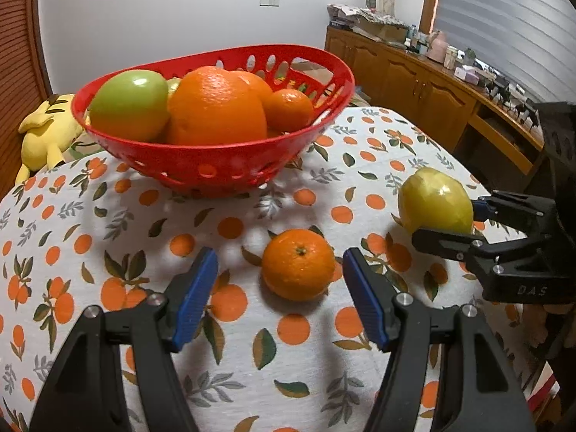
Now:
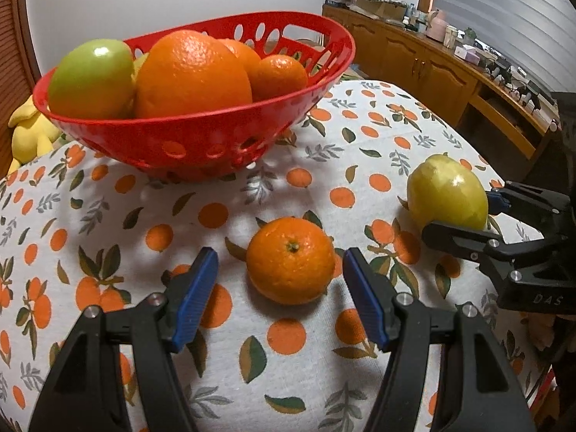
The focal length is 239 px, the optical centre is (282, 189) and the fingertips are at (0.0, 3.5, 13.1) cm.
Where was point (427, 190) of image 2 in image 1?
[415, 200]
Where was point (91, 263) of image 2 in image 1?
[117, 265]
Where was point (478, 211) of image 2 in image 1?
[463, 217]
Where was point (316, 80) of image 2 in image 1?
[321, 111]
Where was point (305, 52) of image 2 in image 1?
[311, 85]
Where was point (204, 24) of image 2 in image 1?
[219, 54]
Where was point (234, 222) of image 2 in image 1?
[249, 234]
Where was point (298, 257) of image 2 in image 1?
[305, 259]
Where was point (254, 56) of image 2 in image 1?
[266, 88]
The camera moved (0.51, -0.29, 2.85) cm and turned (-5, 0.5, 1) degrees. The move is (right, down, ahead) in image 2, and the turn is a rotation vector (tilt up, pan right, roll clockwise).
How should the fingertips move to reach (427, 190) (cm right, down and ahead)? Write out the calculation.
In image 1: (415, 200)
Lens distortion: too large to triangulate
Estimated depth ≈ 13.1 cm
Right of the camera ≈ 9.2 cm
Down from the camera ≈ 0.1 cm
Offset = (right, down, depth) - fingertips = (9.2, 0.1, 13.1) - (0.0, 3.5, 13.1) = (9.2, -3.4, 0.0) cm
Would the fingertips close on that exact spot? no
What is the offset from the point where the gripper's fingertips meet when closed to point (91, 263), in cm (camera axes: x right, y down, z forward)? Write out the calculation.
In image 1: (117, 265)
Lens distortion: too large to triangulate
Estimated depth ≈ 12.2 cm
Right of the camera ≈ -13.6 cm
Down from the camera ≈ 5.2 cm
Offset = (right, down, depth) - fingertips = (-13.6, 5.2, 12.2) - (0.0, 3.5, 13.1) = (-13.6, 1.7, -0.9) cm
Would the fingertips close on that exact spot? no
